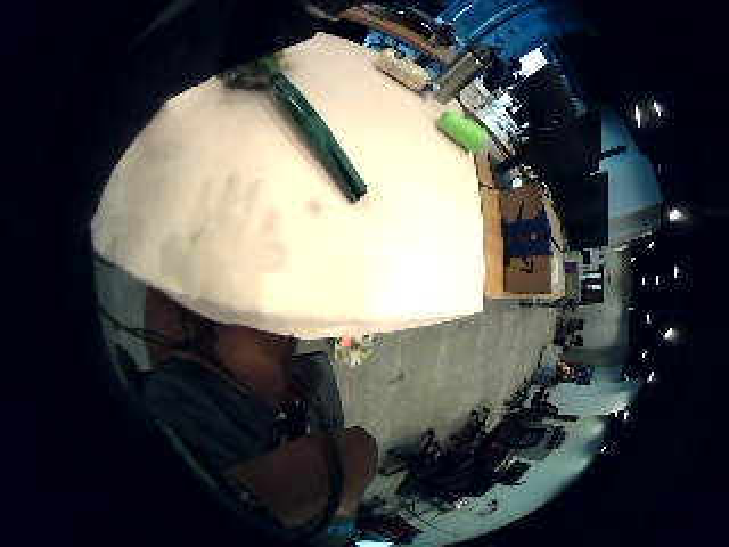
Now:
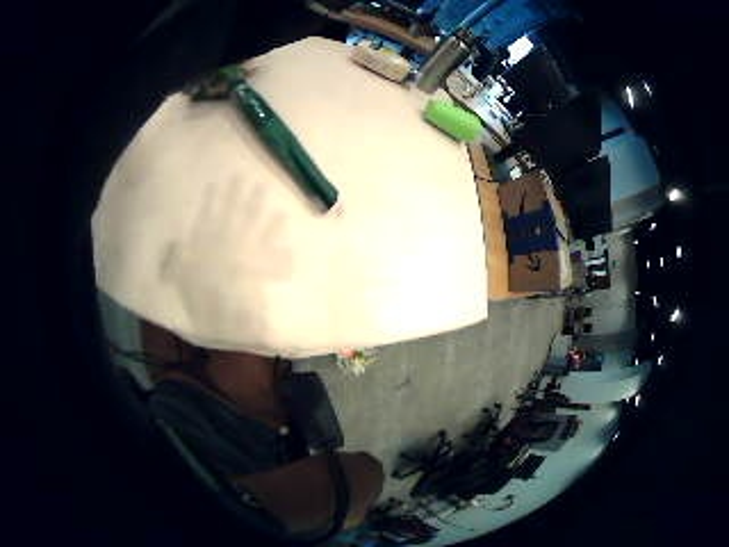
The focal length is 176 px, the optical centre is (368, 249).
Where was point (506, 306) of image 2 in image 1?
[500, 310]
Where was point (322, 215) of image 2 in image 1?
[351, 204]
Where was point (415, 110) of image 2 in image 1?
[430, 119]
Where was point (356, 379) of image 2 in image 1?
[352, 370]
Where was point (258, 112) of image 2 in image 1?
[295, 106]
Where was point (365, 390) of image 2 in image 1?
[360, 383]
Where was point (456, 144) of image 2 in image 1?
[465, 153]
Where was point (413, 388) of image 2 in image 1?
[405, 385]
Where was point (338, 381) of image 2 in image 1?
[333, 372]
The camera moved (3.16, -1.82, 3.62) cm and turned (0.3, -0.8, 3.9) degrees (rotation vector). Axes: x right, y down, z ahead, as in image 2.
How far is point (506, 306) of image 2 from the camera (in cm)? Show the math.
Match in image 1: (500, 310)
Lens distortion: too large to triangulate
Estimated depth: about 153.3 cm
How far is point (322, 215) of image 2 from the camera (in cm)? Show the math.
Match in image 1: (351, 204)
Lens distortion: small
Corrected for the turn = (351, 204) rotated by (-0.3, 0.8, -3.9) degrees = (351, 206)
Shift in x = 351 - 322 = 29 px
Pixels from centre = 351 - 368 = -17 px
Depth = (focal length * move right - pixels from centre * move ahead) / shift = (176 * 3.16 - (-17) * 3.62) / 29 = (556.16 - (-61.54)) / 29 = 617.7 / 29 = 21.3 cm
